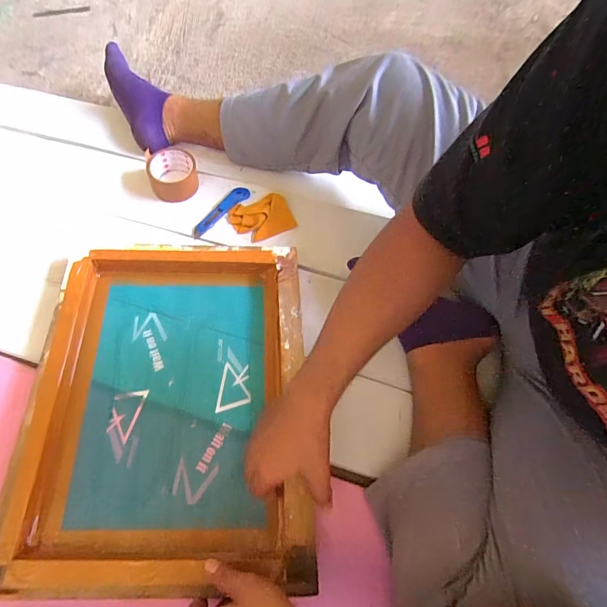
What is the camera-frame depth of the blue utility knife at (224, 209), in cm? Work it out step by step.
Edges: (192, 234), (248, 188)
Real span parallel to the image plane ≈ 13.7 cm
Span in pixels = √((248 − 192)² + (234 − 188)²) = 72 px
Focal length ≈ 370 px
Depth = focal length × real span ÷ span in pixels = 370 × 13.7 ÷ 72 = 70.4 cm
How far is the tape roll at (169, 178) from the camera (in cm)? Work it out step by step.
Edges: (172, 147), (172, 202)
Real span parallel to the image plane ≈ 10.6 cm
Span in pixels = 202 − 147 = 55 px
Depth = focal length × real span ÷ span in pixels = 370 × 10.6 ÷ 55 = 71.3 cm
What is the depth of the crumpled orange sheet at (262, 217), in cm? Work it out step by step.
Edges: (233, 228), (289, 207)
Real span parallel to the image plane ≈ 11.1 cm
Span in pixels = √((289 − 233)² + (228 − 207)²) = 60 px
Depth = focal length × real span ÷ span in pixels = 370 × 11.1 ÷ 60 = 68.5 cm
